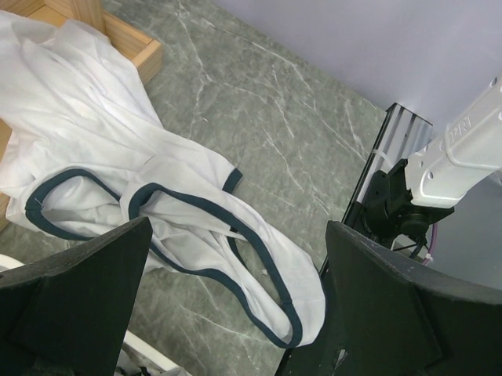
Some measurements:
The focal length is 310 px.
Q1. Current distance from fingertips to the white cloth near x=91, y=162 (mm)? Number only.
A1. 324

